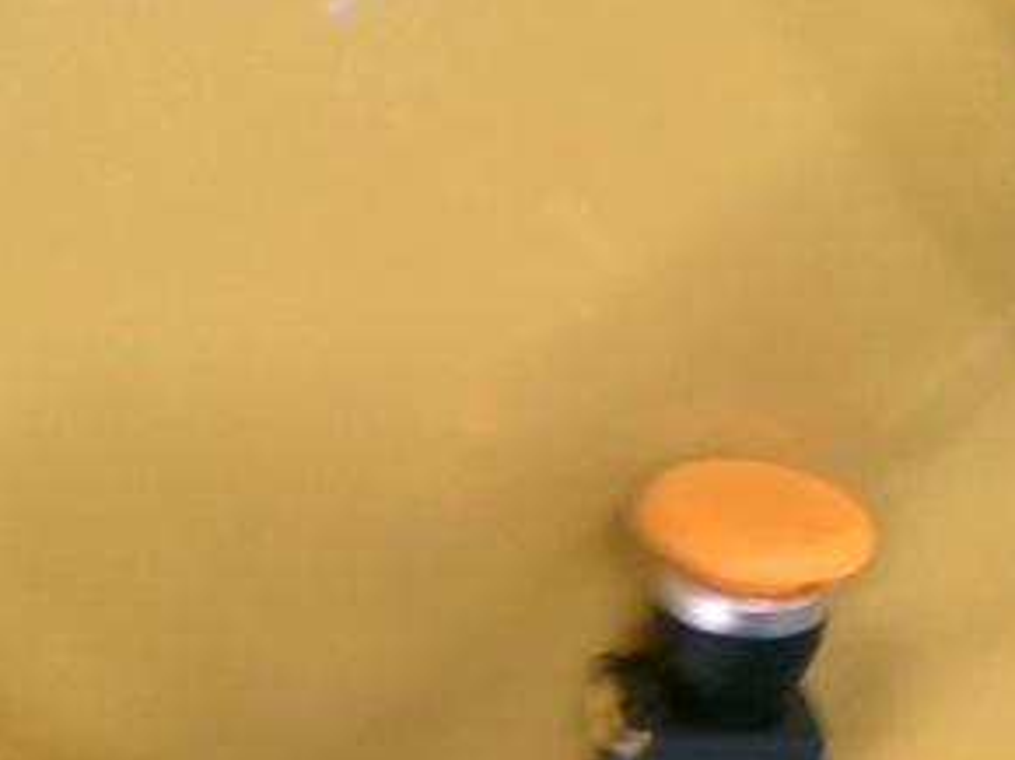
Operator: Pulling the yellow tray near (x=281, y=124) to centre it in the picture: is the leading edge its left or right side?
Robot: right
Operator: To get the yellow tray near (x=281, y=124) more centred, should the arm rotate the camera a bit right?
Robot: no
